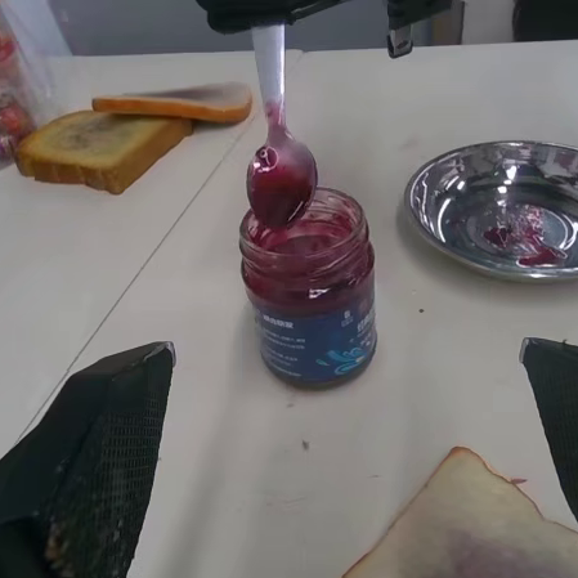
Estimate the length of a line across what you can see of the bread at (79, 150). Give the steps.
True size ≈ 12.4 cm
Opposite edges: (21, 145), (160, 157)
Size in the image = √((160 - 21)² + (157 - 145)²) = 140 px
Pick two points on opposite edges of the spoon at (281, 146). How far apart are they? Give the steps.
True size ≈ 8.4 cm
Opposite edges: (281, 25), (281, 225)
Size in the image = 225 - 25 = 200 px
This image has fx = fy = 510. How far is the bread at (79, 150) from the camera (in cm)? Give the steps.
Distance = focal length × true size / size in the image = 510 × 12.4 / 140 = 45.2 cm
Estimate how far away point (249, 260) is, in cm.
20.0
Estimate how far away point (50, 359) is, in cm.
27.4
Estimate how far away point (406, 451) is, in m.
0.213
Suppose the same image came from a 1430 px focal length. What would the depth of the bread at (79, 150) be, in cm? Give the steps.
Distance = focal length × true size / size in the image = 1430 × 12.4 / 140 = 126.7 cm
